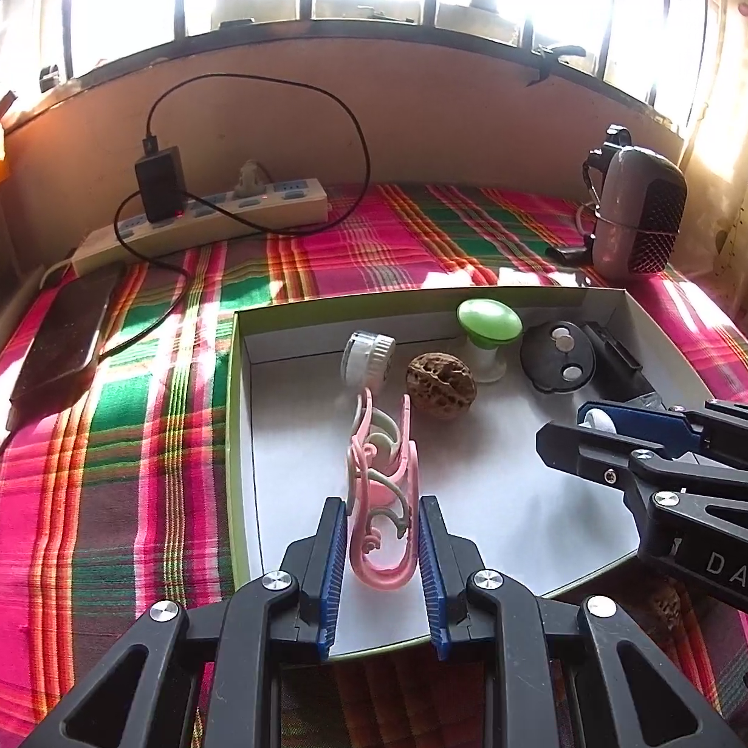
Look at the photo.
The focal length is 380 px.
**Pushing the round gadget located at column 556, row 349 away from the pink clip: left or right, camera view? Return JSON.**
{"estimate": "right"}

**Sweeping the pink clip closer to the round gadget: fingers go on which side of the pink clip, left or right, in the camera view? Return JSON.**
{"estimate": "left"}

